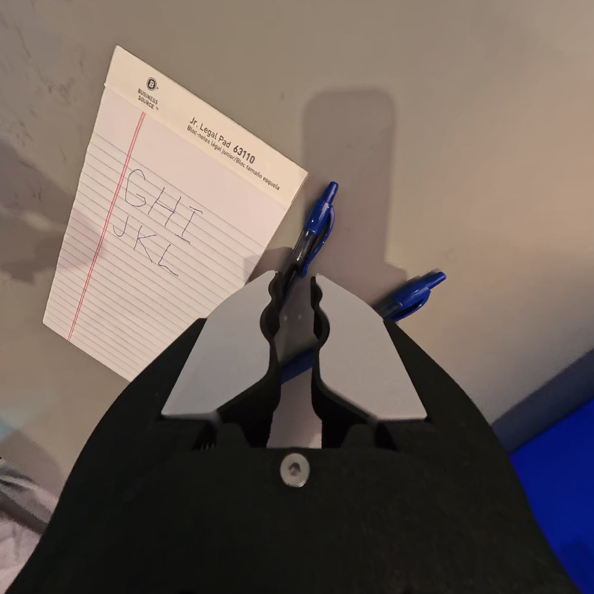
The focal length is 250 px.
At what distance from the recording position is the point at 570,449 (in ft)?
0.446

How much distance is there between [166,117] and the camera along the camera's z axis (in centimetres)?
14.5

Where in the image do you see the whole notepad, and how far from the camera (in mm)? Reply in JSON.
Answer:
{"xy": [180, 218], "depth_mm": 160}

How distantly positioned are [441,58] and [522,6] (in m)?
0.034

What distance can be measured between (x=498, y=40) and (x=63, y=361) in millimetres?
351

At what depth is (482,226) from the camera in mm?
133

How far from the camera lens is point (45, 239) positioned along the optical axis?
0.183 m

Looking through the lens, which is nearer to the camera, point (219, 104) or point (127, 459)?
point (127, 459)

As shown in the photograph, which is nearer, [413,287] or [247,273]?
[413,287]

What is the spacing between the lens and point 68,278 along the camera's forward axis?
18.8 cm

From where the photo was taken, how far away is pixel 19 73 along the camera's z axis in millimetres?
154

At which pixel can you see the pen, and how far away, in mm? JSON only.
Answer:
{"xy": [313, 230], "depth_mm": 139}

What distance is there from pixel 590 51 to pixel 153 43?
21.0cm

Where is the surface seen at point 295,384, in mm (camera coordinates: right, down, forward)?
(-1, 63, 179)

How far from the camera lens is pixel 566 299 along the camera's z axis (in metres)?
0.135

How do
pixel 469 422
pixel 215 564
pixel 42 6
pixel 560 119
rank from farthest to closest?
pixel 42 6
pixel 560 119
pixel 469 422
pixel 215 564

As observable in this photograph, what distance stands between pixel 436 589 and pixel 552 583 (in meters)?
0.021

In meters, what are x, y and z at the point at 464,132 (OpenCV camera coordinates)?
(0.083, -0.081, 0.123)

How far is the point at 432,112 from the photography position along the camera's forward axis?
0.405 ft
